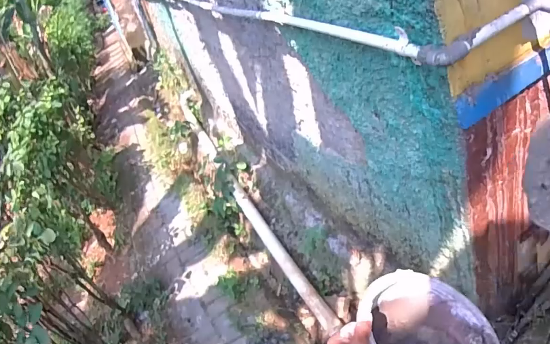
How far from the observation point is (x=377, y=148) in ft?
3.374

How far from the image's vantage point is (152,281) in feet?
7.690

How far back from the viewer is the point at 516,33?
2.181ft

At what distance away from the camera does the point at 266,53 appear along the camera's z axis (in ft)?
4.799

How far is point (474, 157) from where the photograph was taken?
0.736 metres

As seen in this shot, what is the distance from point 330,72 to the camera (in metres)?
1.023

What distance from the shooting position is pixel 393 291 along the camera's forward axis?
2.173 ft

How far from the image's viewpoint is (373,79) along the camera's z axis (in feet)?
2.804

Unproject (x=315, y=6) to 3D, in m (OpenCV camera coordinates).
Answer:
(0.074, -0.369, 0.893)

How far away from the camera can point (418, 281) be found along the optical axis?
0.667 metres

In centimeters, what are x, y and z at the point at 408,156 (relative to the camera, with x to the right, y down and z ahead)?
(30.0, -3.4, 90.9)

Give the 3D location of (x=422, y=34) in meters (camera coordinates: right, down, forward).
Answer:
(0.225, -0.222, 0.614)

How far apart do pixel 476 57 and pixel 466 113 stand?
0.334 ft
